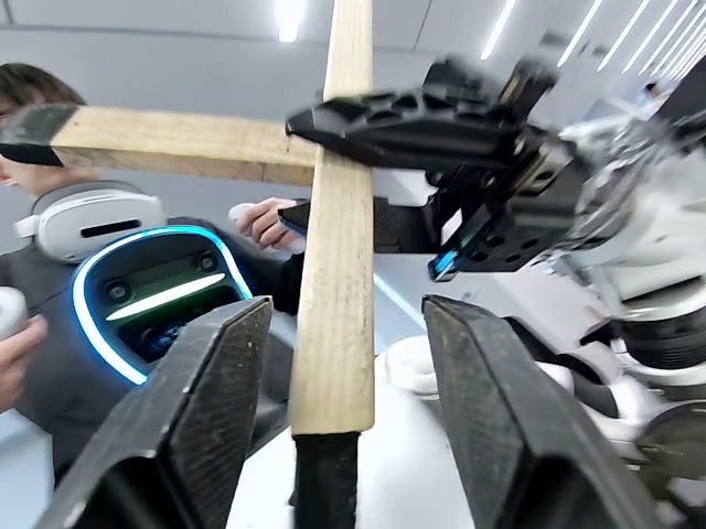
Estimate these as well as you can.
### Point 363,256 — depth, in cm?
10.1 cm from the camera.

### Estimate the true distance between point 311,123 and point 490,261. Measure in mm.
Best guess: 105 mm.

